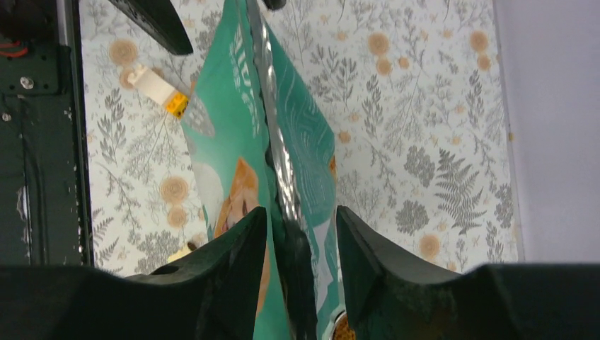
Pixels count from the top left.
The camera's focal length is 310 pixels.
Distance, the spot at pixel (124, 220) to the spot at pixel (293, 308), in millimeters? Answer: Approx. 412 millimeters
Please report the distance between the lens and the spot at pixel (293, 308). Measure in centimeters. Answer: Approx. 11.4 centimeters
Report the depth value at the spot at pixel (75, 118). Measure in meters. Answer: Approx. 0.432 meters
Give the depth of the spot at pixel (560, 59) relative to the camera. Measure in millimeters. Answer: Approx. 484 millimeters
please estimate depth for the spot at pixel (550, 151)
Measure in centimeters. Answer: Approx. 51.5 centimeters
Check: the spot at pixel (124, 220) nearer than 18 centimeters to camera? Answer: No
